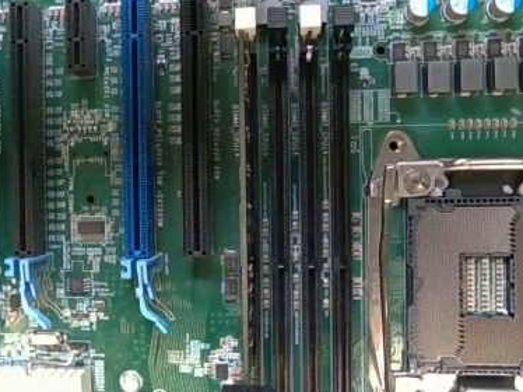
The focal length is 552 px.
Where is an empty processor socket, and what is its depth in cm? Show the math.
Position in the image: (485, 273)
Edges: (489, 197), (489, 372)
Size in the image = 372 - 197 = 175 px
Physical size ≈ 5.9 cm
Distance = focal length · physical size / size in the image = 552 · 5.9 / 175 = 18.6 cm
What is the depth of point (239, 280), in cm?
19.4
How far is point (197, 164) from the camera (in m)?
0.191
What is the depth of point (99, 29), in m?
0.200
